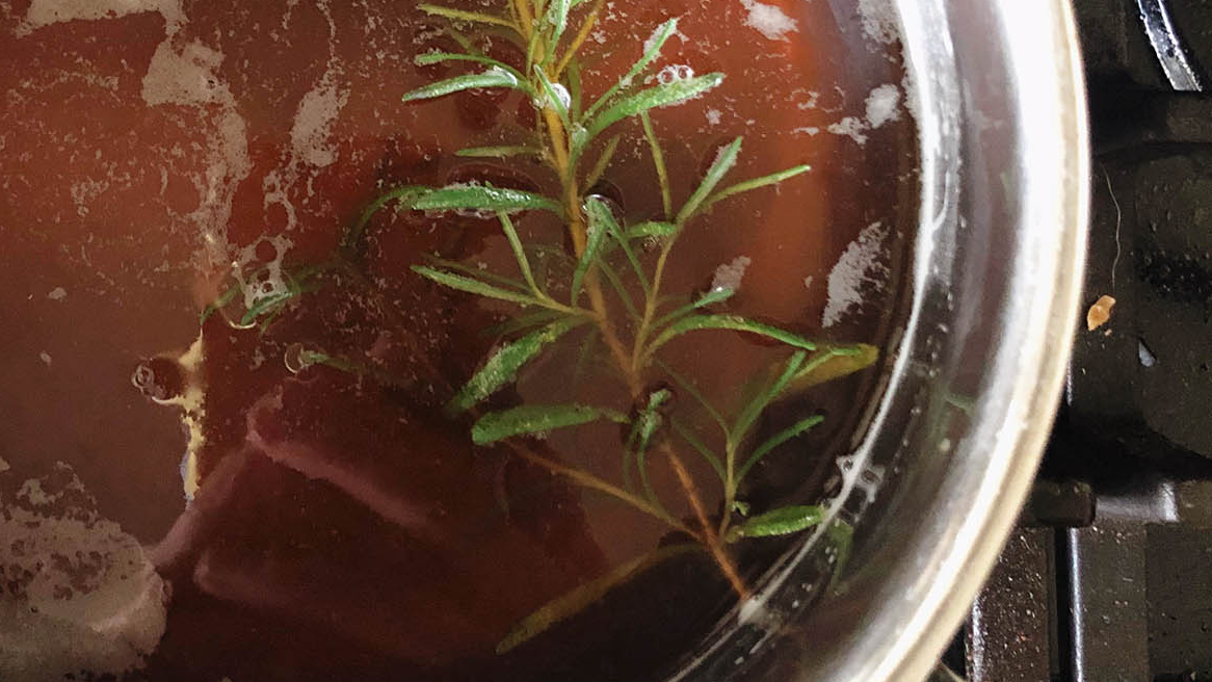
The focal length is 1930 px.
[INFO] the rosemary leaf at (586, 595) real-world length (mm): 32
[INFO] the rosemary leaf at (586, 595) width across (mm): 3
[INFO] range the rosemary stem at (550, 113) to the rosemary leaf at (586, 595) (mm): 71
